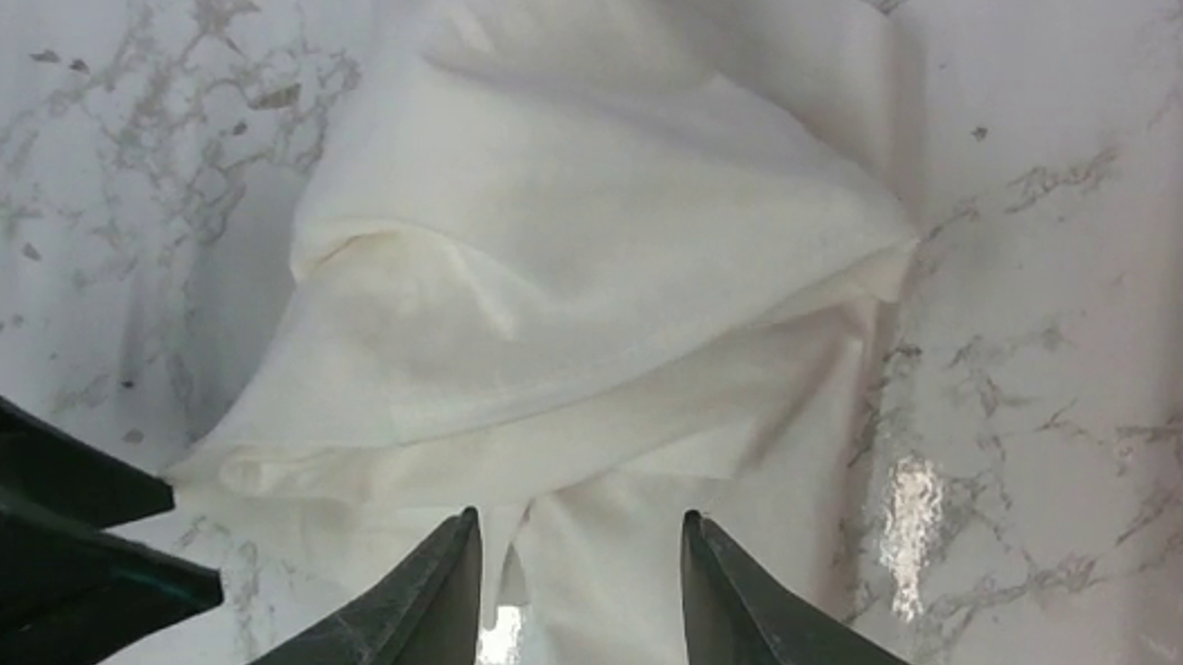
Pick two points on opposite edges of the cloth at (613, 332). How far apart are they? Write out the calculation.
True size: about 19.9 cm
Opposite edges: (304, 199), (850, 435)
Size in the image = sqrt((850 - 304)^2 + (435 - 199)^2) = 595 px
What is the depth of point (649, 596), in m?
0.32
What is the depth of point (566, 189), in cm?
24.0
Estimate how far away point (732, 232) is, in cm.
23.7
